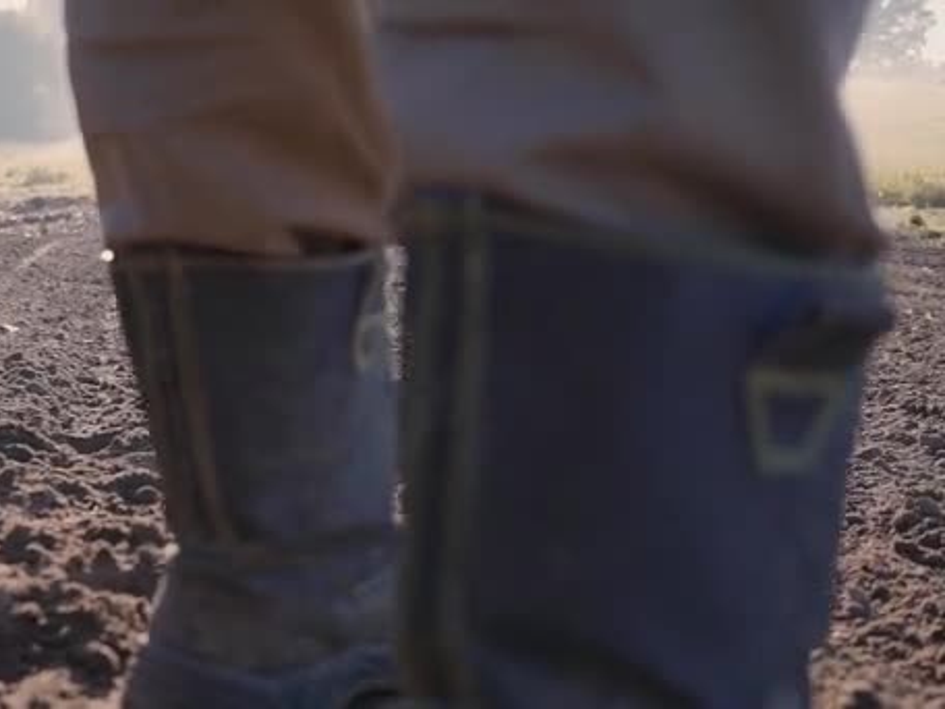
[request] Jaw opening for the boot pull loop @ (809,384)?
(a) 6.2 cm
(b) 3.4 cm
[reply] b
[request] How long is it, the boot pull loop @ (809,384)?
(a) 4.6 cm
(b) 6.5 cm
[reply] b
